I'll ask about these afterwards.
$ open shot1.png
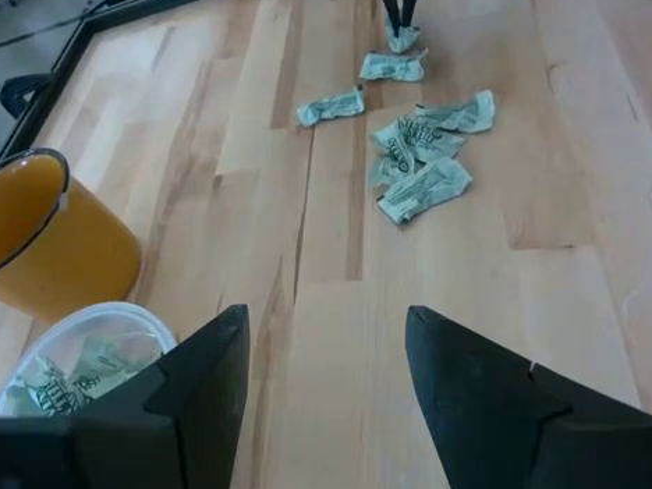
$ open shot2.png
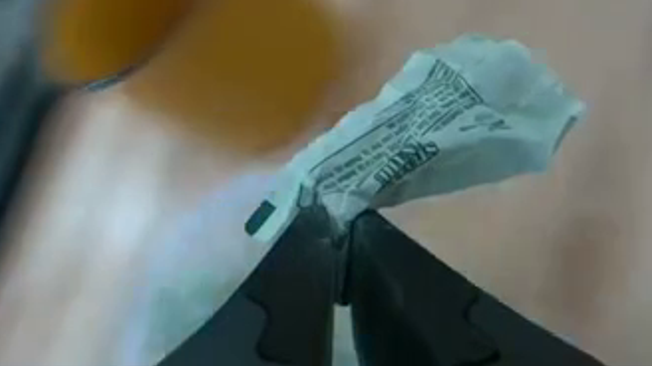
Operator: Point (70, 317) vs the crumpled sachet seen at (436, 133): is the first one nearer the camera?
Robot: no
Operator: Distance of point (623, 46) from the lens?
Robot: 9.0 in
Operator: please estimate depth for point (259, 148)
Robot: 11.9 in
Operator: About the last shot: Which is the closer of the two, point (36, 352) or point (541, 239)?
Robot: point (541, 239)
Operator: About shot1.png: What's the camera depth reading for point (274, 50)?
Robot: 18.0 in
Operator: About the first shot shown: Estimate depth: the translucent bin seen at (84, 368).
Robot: 8.3 in
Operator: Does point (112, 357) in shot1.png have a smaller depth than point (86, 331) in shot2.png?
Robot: yes
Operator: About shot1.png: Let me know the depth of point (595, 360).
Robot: 9.0 in
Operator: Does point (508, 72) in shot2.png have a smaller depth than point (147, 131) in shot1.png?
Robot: yes
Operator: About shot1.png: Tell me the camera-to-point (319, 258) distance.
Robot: 12.1 in
